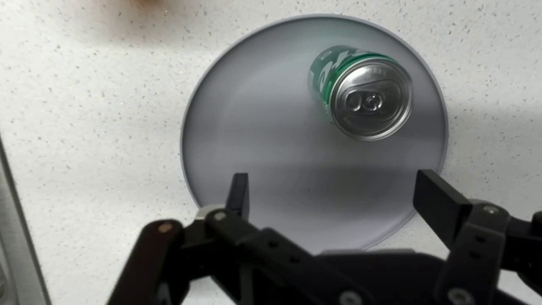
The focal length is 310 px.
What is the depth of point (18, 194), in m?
0.331
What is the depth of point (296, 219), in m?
0.351
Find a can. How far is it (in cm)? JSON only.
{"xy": [360, 81], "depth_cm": 19.1}
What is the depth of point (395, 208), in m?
0.346
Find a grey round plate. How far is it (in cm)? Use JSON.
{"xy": [332, 183], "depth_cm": 33.6}
